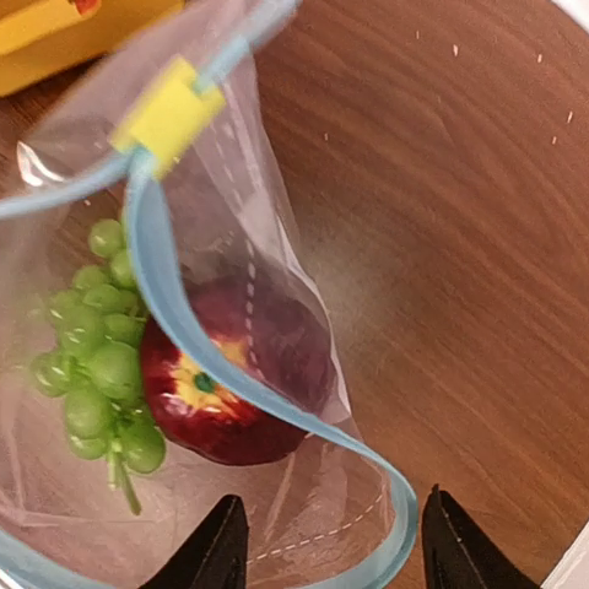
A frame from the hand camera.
> If this photo were rotated 90 degrees clockwise, would the food near (198, 414) end up nearer the top or bottom?
top
> Reading the photo left to right like a line of English text, do you come to the food near (198, 414) after or before the photo's centre?
before
